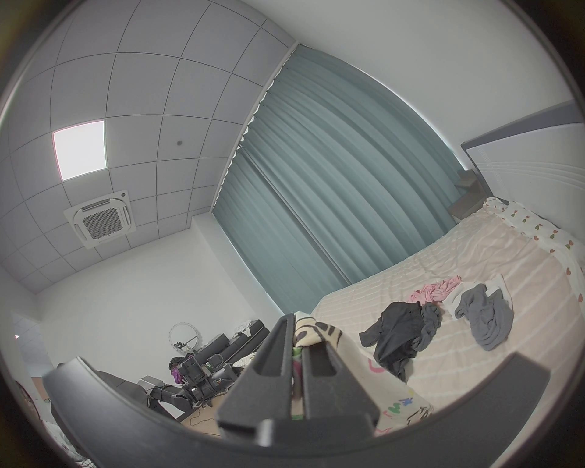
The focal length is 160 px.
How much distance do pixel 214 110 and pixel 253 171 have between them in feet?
3.30

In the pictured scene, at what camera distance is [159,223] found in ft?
7.76

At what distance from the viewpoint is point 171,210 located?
2.37 meters

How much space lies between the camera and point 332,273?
1.96 metres

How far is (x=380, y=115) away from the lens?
1.14 meters

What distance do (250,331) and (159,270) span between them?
201.6 cm

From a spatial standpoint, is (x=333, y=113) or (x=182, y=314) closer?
(x=333, y=113)

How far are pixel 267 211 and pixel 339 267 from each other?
1.28 meters

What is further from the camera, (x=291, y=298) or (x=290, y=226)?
(x=291, y=298)

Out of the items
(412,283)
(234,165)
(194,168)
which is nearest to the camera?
(412,283)

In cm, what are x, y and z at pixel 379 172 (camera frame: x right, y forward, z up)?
(83.6, 132.6, 58.2)

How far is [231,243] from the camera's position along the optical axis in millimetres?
3148

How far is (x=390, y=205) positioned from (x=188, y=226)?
12.140 ft

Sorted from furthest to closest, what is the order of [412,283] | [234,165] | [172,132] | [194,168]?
[234,165]
[194,168]
[172,132]
[412,283]

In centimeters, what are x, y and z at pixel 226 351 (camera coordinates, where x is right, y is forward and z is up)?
(-102.1, 198.4, -184.0)

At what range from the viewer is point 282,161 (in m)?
1.89

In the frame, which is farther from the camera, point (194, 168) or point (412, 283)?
point (194, 168)

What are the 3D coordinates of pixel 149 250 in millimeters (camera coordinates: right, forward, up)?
(-2783, 2394, -341)

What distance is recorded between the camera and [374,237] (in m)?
1.55

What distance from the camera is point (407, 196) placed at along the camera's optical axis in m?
1.25

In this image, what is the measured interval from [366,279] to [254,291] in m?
2.13

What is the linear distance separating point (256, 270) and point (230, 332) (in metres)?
1.26

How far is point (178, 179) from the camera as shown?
1.98 meters
